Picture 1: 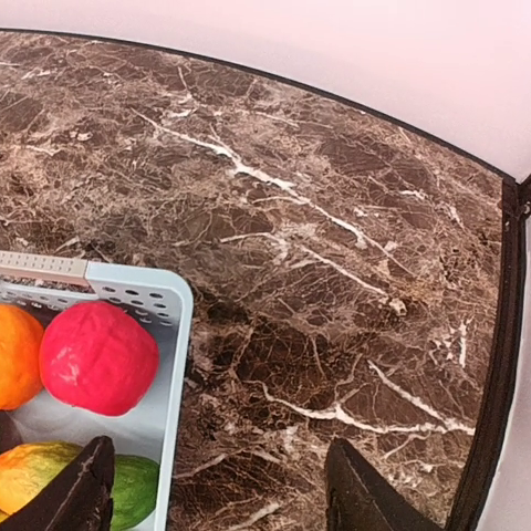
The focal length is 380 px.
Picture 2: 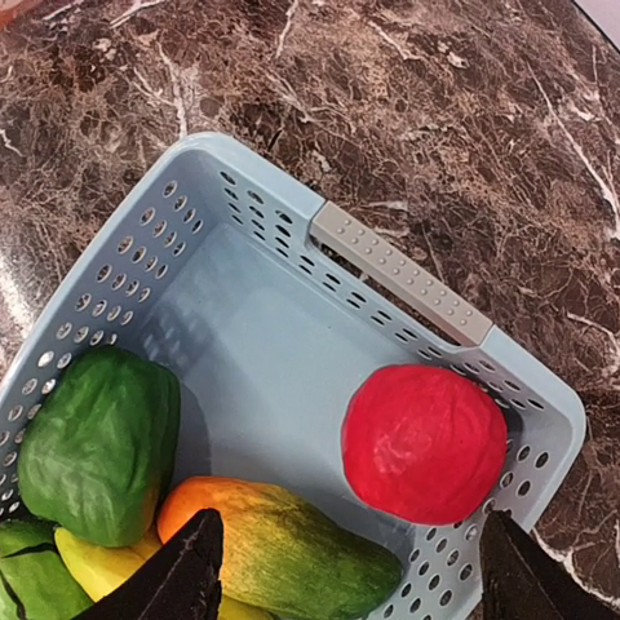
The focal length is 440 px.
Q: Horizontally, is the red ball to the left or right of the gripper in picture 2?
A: Right.
